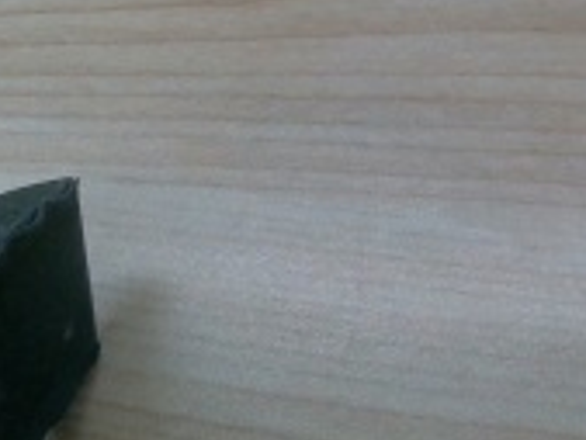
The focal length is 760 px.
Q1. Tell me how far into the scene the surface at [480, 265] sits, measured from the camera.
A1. 10.1 centimeters.

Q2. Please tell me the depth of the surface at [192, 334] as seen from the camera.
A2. 10.2 centimeters.

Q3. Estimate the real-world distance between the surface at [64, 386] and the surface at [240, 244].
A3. 3.0 centimeters.

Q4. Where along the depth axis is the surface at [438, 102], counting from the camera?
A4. 11.1 centimeters.

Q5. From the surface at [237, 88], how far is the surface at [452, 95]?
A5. 3.3 centimeters.

